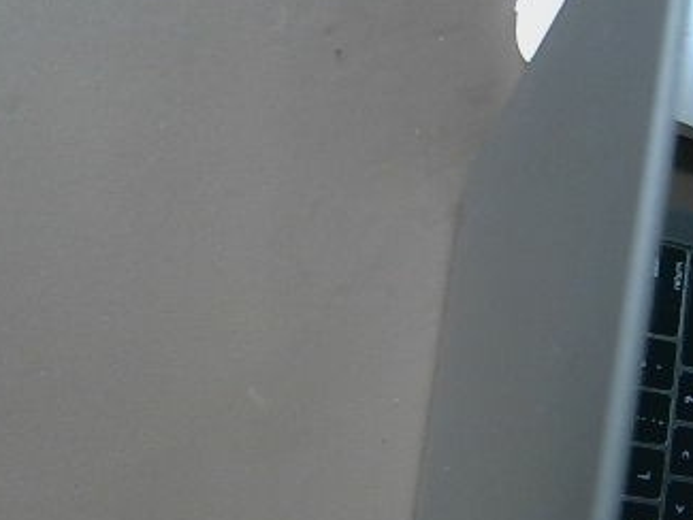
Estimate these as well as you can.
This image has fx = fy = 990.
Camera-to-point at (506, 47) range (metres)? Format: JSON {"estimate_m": 0.352}
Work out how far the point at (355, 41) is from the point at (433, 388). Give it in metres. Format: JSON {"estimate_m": 0.120}
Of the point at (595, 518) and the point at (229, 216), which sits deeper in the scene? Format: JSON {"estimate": "point at (229, 216)"}
